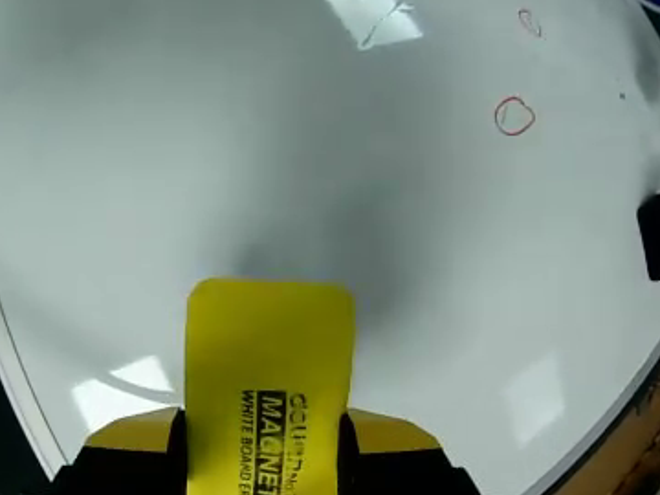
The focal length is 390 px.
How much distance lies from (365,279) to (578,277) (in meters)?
0.176

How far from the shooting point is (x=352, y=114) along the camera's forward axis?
20.7 centimetres

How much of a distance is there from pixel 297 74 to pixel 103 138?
4.41 inches

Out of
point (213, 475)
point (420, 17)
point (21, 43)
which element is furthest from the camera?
point (420, 17)

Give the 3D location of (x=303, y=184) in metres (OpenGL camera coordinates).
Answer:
(-0.013, 0.032, -0.195)

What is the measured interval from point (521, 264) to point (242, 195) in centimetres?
17.7

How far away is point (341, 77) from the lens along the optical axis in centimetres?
20.9

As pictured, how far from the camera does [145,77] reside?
0.178m

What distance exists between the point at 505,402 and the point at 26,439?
28.5 cm

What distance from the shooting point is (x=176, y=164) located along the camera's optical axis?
178 mm

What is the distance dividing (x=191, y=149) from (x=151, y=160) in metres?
0.021

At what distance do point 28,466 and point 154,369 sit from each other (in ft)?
0.344

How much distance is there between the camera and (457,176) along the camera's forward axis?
221 millimetres

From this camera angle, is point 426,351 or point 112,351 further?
point 426,351

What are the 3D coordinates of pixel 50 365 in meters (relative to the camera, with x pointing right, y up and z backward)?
(-0.137, -0.061, -0.150)

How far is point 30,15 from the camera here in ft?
0.526

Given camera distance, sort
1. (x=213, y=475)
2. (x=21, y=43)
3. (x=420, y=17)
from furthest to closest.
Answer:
(x=420, y=17) > (x=21, y=43) > (x=213, y=475)

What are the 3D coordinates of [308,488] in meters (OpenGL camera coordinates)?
(-0.003, -0.068, -0.094)

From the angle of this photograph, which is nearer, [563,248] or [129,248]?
[129,248]

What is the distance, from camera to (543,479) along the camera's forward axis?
8.84 inches

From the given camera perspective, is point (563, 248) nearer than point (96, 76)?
No

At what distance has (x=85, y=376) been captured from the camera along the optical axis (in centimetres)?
15.4

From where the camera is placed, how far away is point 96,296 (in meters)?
0.161
